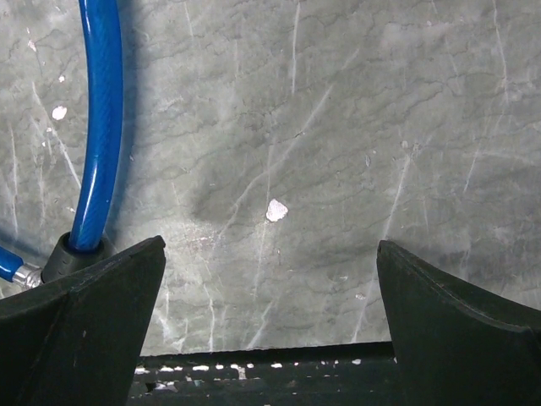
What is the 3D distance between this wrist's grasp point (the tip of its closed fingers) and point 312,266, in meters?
0.027

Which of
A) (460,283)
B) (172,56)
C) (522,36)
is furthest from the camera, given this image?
(172,56)

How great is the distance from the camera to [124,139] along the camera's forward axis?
16.3cm

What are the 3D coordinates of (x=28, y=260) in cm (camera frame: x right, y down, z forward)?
(-13.0, 3.1, 20.0)

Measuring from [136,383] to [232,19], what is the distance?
0.200 metres

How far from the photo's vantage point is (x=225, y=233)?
16.8cm

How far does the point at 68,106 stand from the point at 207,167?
6.8cm

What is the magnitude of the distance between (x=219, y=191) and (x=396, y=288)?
0.084 metres

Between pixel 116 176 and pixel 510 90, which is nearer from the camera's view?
pixel 510 90

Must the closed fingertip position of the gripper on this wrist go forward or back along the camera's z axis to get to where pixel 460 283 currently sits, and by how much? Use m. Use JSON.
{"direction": "back", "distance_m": 0.054}

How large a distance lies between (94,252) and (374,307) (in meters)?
0.131

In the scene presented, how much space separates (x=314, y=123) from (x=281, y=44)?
0.103 ft

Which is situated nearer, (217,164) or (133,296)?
(133,296)

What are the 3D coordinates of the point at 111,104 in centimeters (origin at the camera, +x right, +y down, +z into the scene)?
(-6.3, -3.9, 14.5)

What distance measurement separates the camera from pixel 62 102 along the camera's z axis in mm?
164

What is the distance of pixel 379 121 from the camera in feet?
0.453

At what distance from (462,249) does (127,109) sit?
153 mm

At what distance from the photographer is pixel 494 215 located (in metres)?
0.141

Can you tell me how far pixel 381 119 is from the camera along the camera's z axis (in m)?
0.138

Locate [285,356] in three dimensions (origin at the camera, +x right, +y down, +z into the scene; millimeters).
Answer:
(8, 78, 186)

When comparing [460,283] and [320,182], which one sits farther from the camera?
[320,182]

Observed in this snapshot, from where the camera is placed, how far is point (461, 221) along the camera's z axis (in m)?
0.144

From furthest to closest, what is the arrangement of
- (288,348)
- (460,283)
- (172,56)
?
1. (288,348)
2. (172,56)
3. (460,283)

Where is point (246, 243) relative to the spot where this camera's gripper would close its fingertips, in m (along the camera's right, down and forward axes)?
(-0.010, 0.000, 0.018)

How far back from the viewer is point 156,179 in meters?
0.167

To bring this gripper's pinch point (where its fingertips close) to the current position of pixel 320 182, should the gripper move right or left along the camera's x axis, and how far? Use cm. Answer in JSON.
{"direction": "right", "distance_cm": 2.1}

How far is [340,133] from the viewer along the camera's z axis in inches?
5.62
